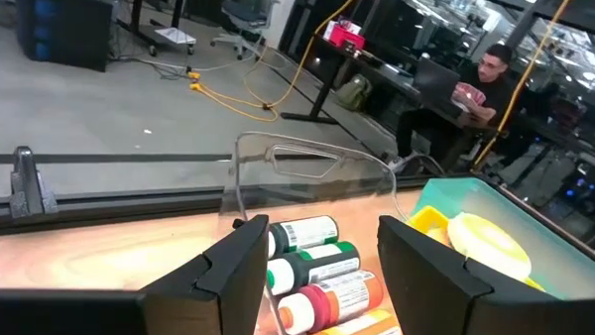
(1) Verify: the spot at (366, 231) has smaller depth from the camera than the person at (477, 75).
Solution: yes
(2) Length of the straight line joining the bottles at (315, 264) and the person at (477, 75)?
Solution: around 2.92 m
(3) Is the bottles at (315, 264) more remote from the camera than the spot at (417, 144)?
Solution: no
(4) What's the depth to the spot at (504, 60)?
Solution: around 2.51 m
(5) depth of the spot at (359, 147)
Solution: around 3.36 m
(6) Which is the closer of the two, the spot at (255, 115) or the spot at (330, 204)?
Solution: the spot at (330, 204)
